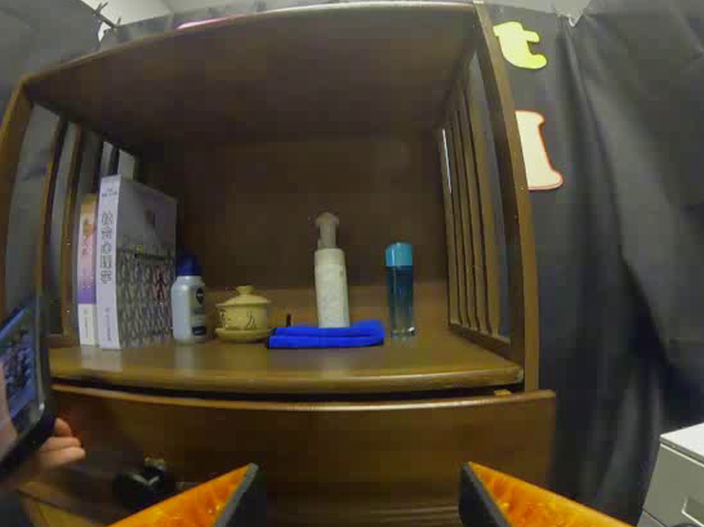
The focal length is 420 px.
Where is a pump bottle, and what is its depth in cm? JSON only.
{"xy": [332, 275], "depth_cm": 61.3}
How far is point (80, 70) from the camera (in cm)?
35.7
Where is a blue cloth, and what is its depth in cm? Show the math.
Position in the image: (326, 334)
Opposite edges: (267, 339), (384, 332)
Apparent size = sqrt((384 - 267)^2 + (339 - 332)^2) = 117 px
Real size: about 14.6 cm
Distance from the camera = focal length * real size / apparent size = 420 * 14.6 / 117 = 52.4 cm
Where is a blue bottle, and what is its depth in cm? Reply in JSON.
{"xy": [400, 289], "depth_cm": 61.7}
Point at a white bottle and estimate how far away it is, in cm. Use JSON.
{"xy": [188, 304], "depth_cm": 55.3}
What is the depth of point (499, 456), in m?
0.279
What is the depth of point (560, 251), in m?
1.085
